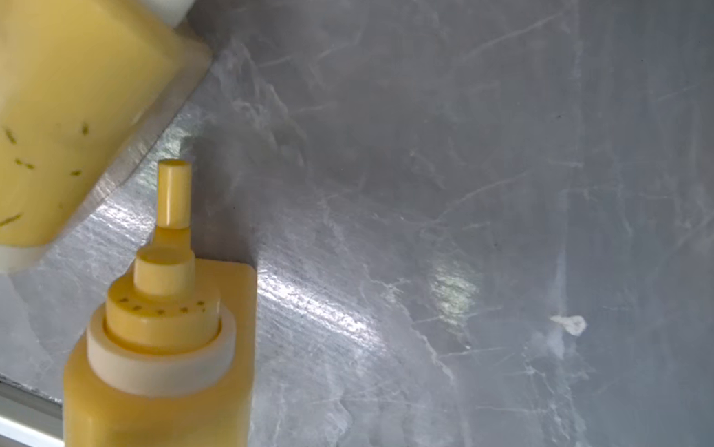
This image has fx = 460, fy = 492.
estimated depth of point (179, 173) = 0.133 meters
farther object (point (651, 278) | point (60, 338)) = point (651, 278)
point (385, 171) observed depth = 0.170 meters
